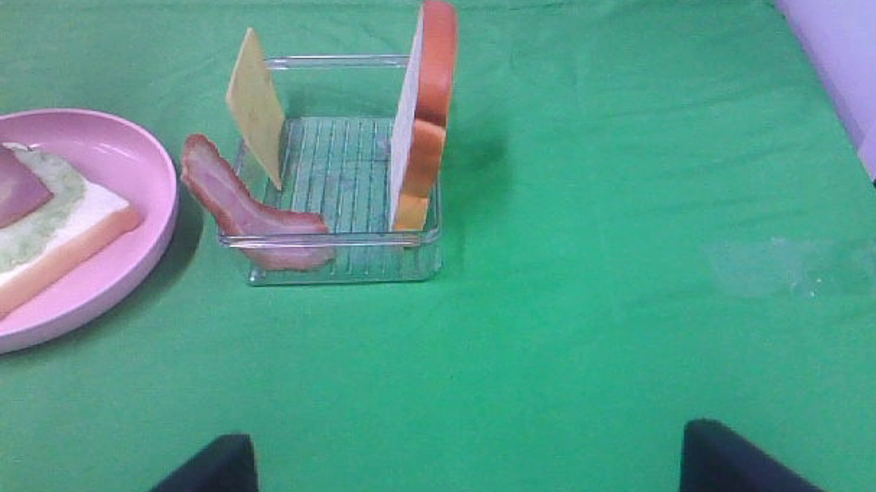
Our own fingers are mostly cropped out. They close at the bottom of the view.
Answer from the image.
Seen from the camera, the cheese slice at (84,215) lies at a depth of 470 mm.
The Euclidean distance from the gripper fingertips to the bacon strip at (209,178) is 347 mm.
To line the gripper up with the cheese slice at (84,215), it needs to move 236 mm to the left.
